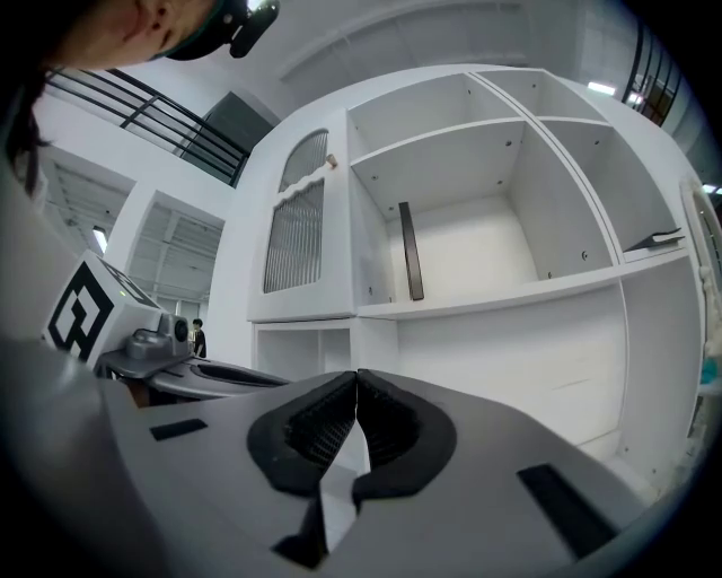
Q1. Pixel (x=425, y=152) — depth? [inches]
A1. It's 11.4in away.

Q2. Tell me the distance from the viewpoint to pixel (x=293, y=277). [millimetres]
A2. Pixel (x=293, y=277) sits about 321mm away.

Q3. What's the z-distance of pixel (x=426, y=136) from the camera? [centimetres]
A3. The camera is 25.4cm from pixel (x=426, y=136).

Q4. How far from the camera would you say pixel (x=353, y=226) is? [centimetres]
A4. I'd estimate 28.5cm.

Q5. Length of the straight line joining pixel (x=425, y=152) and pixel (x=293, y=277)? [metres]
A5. 0.374m or so.

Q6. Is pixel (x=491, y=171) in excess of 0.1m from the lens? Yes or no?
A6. yes

